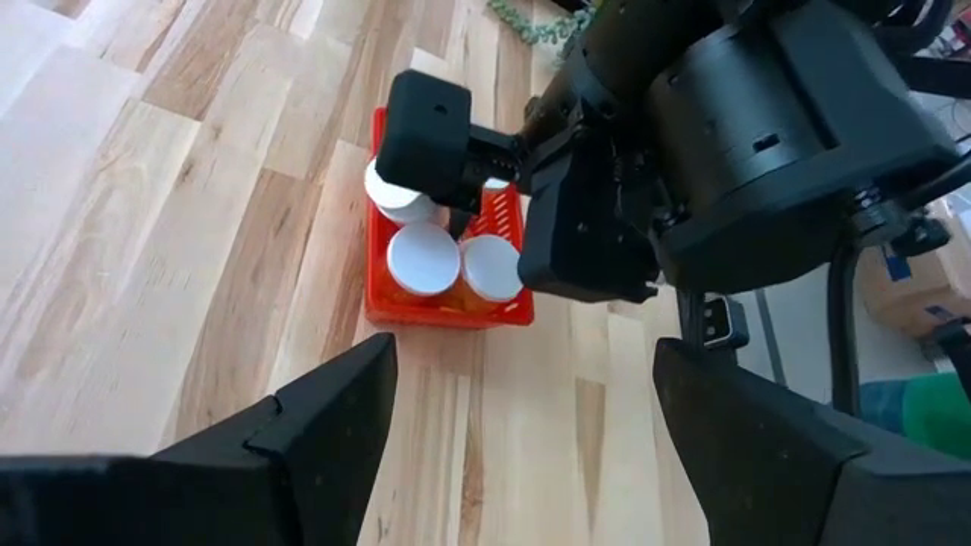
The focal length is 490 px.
What would you say the width of the white cap located at (422, 249) is (cm)? Reply in plain English. Answer: Side to side, the width of the white cap located at (422, 249) is about 4.5 cm.
For this image, determine the depth of the white cap located at (422, 249). I need it in cm. Reply in plain English. Answer: Seen from the camera, the white cap located at (422, 249) lies at a depth of 29.8 cm.
